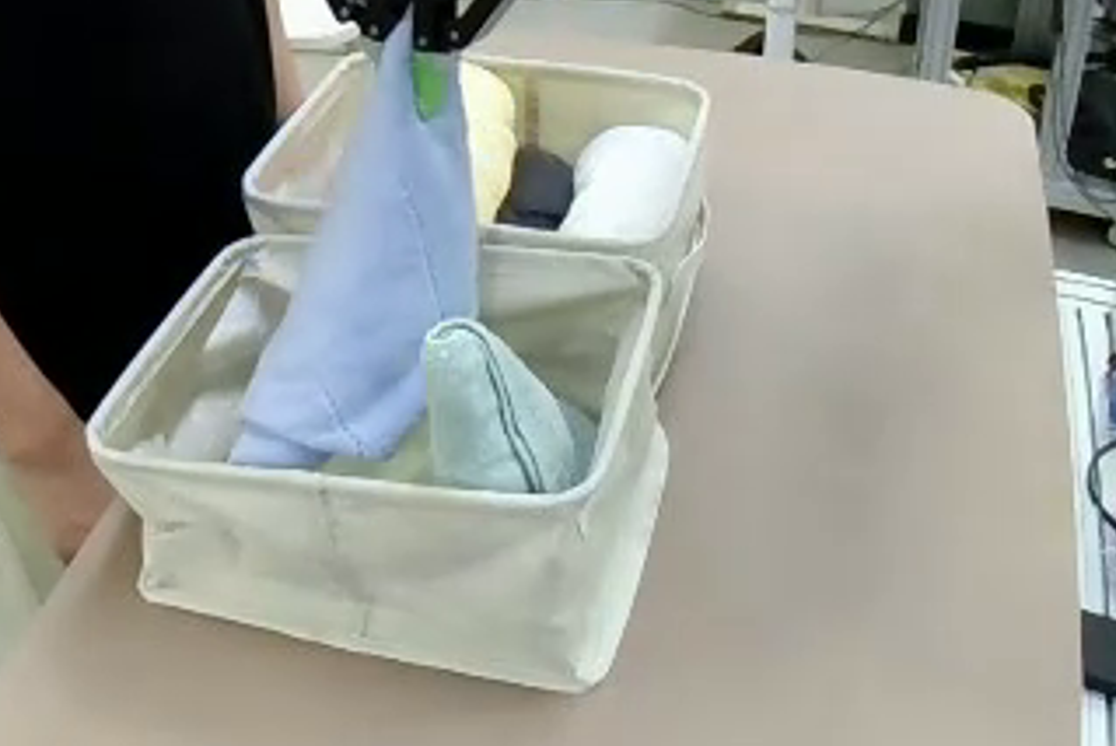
The real width of the blue towel located at column 337, row 387 is roughly 9 centimeters.
The camera sees the blue towel located at column 337, row 387 at a depth of 62 centimeters.
In the real world, the longest dimension of the blue towel located at column 337, row 387 is about 20 centimeters.
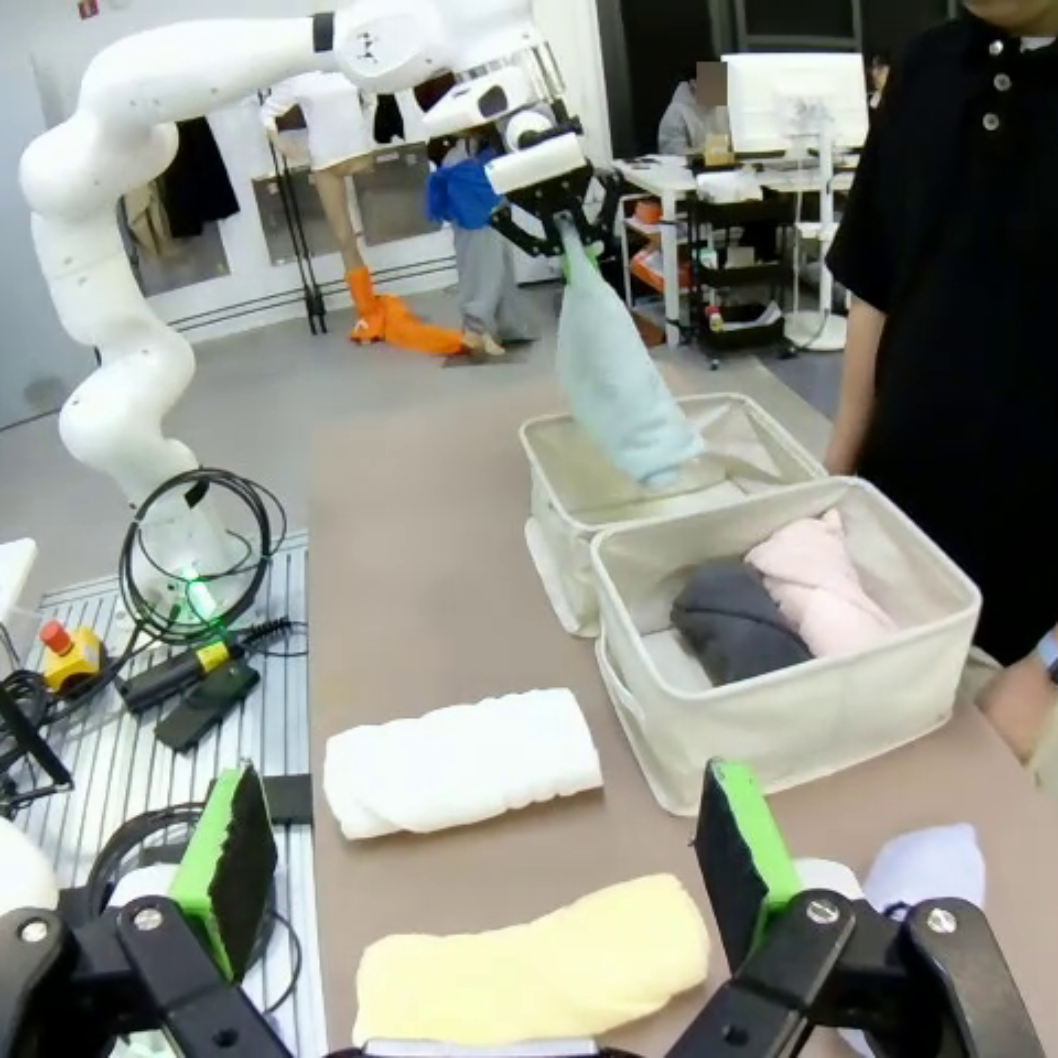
The real width of the white towel located at column 459, row 765 is roughly 10 centimeters.
The camera sees the light blue towel located at column 627, row 408 at a depth of 71 centimeters.
In the real world, the longest dimension of the white towel located at column 459, row 765 is about 21 centimeters.
